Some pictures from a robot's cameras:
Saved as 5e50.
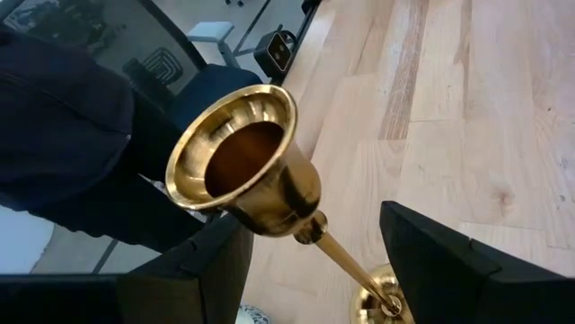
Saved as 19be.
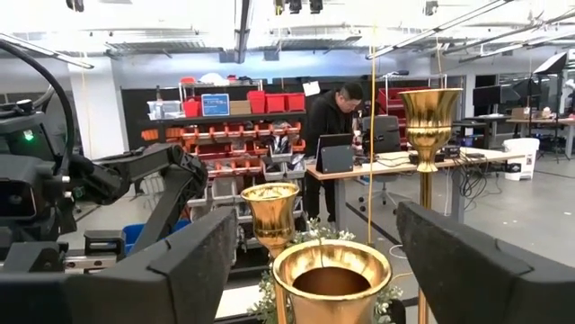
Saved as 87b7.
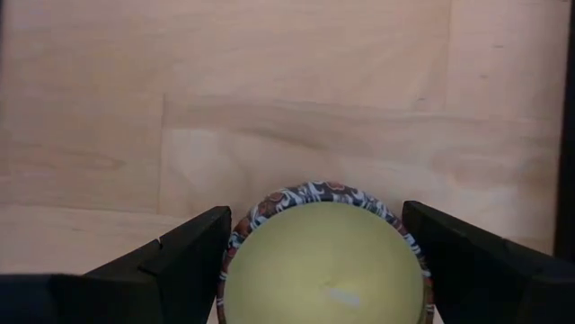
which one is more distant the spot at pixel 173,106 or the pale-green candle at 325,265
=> Probably the spot at pixel 173,106.
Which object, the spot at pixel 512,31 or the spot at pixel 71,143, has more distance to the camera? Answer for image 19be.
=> I'd go with the spot at pixel 512,31.
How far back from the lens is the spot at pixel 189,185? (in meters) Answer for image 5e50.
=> 0.060 meters from the camera.
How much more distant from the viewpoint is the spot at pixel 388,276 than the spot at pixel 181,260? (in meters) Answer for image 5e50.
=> Just about 0.145 meters.
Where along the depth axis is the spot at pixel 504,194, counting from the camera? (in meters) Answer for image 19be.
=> Roughly 3.852 meters.
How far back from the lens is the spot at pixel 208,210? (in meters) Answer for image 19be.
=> Depth: 2.065 meters.
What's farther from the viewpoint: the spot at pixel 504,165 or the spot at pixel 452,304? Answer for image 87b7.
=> The spot at pixel 504,165, by depth.
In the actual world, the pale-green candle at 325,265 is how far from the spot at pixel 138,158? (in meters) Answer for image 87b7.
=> The distance is about 0.086 meters.
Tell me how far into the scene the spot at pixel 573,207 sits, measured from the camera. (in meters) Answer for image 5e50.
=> Roughly 0.184 meters from the viewpoint.
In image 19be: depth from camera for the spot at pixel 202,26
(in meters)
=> 4.250 meters or so.
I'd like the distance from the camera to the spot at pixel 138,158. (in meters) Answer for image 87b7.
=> Roughly 0.117 meters from the viewpoint.
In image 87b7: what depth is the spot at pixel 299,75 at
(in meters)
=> The camera is 0.116 meters from the spot at pixel 299,75.
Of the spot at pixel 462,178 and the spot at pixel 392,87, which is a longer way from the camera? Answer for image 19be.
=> The spot at pixel 392,87, I'd say.
